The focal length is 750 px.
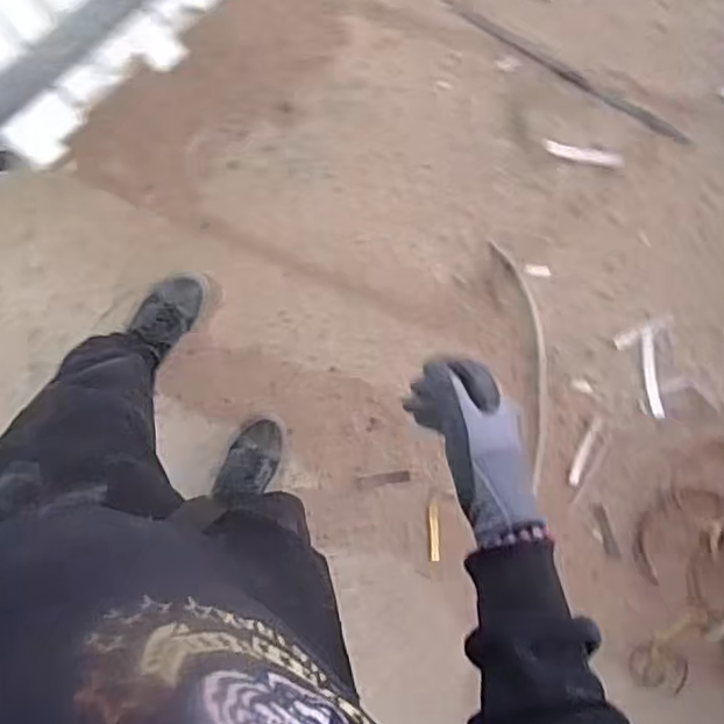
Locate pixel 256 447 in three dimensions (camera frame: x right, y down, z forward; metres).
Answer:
(-0.204, 0.165, 1.443)

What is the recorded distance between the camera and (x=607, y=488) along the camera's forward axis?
64.46 inches

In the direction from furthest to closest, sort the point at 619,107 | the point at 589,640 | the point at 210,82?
the point at 619,107 > the point at 210,82 > the point at 589,640

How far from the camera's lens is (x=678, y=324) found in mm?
1650

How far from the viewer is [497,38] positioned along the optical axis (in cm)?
150.8

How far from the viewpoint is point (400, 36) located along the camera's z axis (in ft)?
4.88

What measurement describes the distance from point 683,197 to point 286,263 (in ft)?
2.79

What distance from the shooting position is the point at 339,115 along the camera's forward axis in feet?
4.82

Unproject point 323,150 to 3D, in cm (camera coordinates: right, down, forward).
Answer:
(-7.7, -40.8, 146.6)

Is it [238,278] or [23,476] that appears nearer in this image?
[23,476]

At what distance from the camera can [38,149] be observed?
1.09m

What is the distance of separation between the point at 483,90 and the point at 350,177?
31.7 centimetres

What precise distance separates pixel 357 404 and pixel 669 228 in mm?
763

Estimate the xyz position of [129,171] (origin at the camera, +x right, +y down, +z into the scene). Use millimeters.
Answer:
(-430, -351, 1390)

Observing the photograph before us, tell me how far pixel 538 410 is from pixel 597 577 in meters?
0.40

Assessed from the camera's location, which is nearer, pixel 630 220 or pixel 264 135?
pixel 264 135

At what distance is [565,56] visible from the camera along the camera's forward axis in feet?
5.06

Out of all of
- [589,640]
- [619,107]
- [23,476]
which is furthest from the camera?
[619,107]

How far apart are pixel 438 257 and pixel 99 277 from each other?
0.65 m

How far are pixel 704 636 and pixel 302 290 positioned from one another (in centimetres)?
117.6

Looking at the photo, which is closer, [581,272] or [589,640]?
[589,640]

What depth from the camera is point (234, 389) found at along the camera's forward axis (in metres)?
1.45

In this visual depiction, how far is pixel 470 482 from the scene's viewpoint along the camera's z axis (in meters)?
0.59
